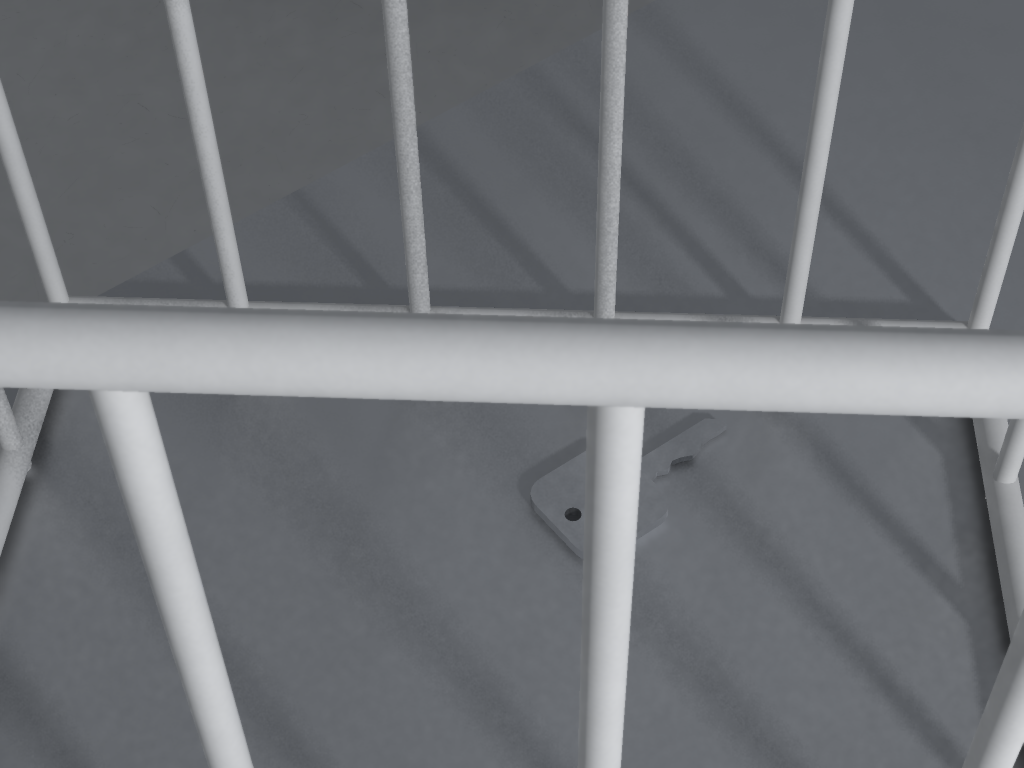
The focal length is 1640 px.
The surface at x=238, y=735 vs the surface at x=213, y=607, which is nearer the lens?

Should be the surface at x=238, y=735.

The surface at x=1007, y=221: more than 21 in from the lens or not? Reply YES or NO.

NO

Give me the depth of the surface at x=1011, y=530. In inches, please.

Roughly 14.7 in from the viewpoint.

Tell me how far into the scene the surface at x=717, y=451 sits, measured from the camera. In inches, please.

About 15.9 in from the camera.

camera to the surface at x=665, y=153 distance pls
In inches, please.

The depth is 18.8 in.

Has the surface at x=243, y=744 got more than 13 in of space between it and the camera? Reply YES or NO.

NO

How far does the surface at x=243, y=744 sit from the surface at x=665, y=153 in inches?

11.9 in

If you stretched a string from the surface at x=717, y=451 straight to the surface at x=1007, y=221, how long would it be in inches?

The distance is about 3.4 in.

